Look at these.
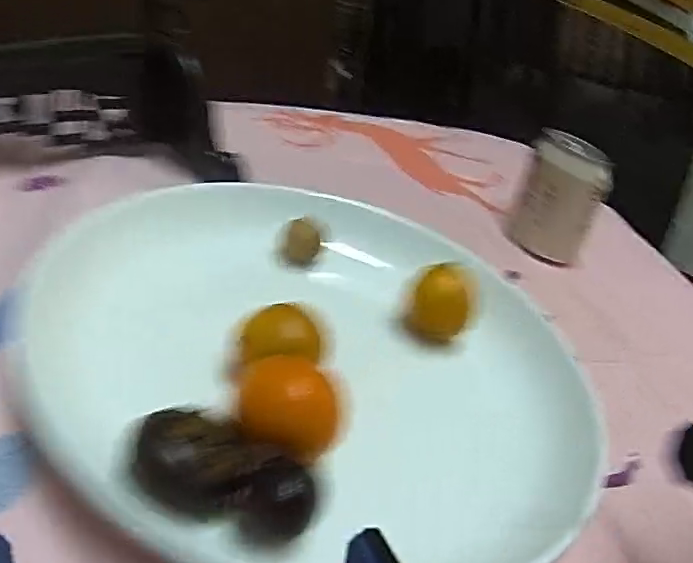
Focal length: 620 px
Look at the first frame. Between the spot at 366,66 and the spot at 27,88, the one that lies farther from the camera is the spot at 366,66.
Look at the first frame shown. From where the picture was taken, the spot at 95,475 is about 15.9 centimeters away.
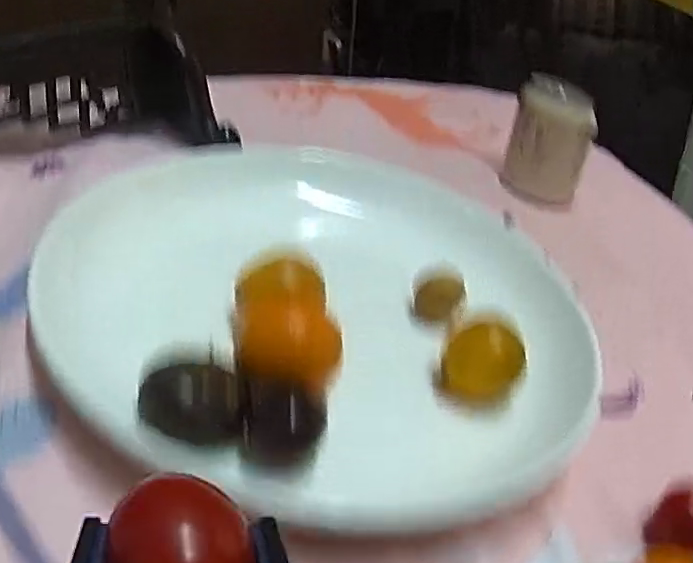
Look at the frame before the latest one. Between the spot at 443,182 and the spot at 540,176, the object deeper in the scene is the spot at 443,182.
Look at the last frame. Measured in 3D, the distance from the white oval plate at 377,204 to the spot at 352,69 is 85.1 centimeters.
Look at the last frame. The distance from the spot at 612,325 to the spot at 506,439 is 15.0 centimeters.
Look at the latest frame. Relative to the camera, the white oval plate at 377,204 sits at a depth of 37.0 centimeters.
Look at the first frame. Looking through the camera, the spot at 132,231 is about 29.1 centimeters away.
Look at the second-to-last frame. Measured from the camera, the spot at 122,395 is 22.3 centimeters away.
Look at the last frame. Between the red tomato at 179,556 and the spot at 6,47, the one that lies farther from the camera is the spot at 6,47.
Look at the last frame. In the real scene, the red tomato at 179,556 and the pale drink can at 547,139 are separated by 42.7 centimeters, point to point.
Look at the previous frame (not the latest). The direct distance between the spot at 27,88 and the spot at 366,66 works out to 84.4 centimeters.
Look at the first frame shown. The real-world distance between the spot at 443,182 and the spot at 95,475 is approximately 43.3 centimeters.
